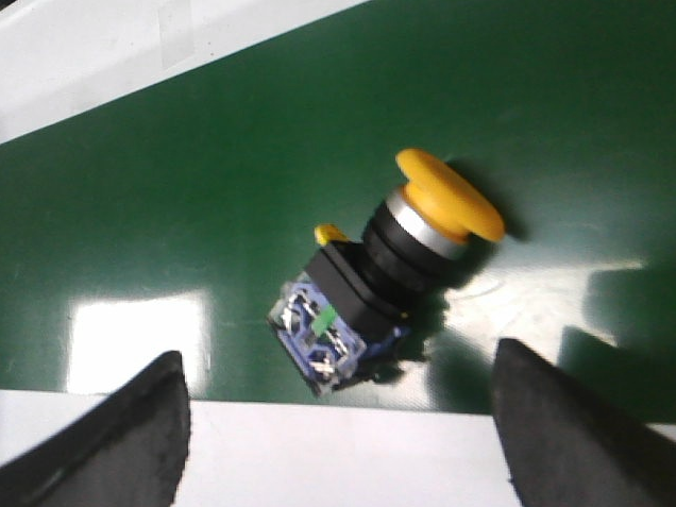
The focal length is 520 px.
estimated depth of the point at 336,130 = 20 cm
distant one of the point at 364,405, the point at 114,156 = the point at 114,156
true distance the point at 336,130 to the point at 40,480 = 16 cm
